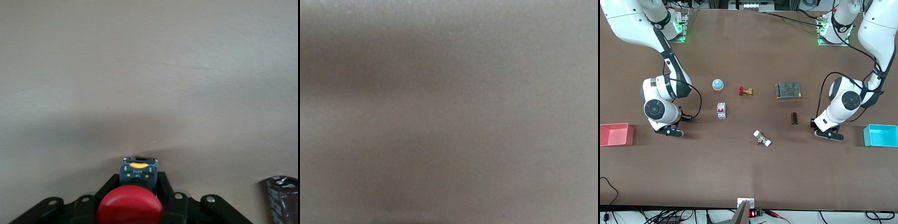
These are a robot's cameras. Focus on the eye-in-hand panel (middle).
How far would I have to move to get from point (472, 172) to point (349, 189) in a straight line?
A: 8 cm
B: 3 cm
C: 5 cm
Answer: C
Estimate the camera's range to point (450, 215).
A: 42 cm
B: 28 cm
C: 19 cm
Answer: C
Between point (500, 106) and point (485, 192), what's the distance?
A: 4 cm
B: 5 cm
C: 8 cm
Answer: A
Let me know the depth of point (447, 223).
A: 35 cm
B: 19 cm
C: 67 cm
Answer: B
